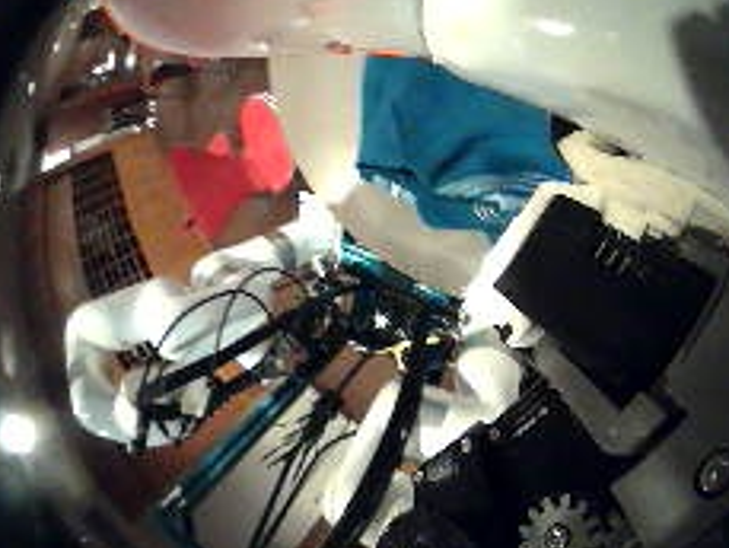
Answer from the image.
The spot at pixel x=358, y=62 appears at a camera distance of 303 millimeters.
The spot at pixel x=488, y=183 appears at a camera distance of 192 millimeters.
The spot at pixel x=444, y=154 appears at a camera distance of 205 millimeters.
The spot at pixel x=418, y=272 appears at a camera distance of 424 millimeters.
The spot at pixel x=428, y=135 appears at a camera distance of 211 millimeters.
